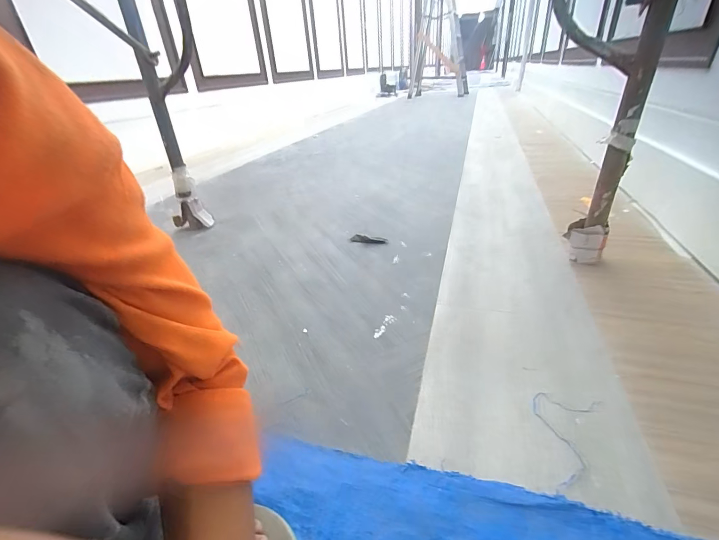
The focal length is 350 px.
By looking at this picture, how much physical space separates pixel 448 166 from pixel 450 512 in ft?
5.21

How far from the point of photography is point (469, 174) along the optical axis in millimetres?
1615

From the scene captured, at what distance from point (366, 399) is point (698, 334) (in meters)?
0.61

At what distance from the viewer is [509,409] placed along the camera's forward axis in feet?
1.71

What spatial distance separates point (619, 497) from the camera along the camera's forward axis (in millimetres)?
413

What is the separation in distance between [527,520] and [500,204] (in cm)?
108.0

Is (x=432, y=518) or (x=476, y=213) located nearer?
(x=432, y=518)

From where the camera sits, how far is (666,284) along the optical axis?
77.7 cm

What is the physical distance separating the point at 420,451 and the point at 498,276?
510mm

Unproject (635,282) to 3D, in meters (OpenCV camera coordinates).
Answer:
(0.633, 0.029, 0.793)

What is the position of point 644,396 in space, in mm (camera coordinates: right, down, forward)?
(435, 193, 529)

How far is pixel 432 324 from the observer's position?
27.89 inches

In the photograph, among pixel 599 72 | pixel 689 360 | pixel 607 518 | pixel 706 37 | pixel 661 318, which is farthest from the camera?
pixel 599 72

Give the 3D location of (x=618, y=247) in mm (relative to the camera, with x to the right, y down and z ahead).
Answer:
(690, -60, 924)

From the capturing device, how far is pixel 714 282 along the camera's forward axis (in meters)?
0.78

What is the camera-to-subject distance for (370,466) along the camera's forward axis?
0.46m

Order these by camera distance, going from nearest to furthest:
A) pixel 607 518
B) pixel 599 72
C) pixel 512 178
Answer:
pixel 607 518, pixel 512 178, pixel 599 72

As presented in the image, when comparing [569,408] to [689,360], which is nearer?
[569,408]

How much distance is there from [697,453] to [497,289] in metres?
0.42

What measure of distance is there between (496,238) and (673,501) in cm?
72.5

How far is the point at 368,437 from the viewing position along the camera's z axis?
1.625ft

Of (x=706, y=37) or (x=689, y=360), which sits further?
(x=706, y=37)

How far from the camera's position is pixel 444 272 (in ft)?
2.91
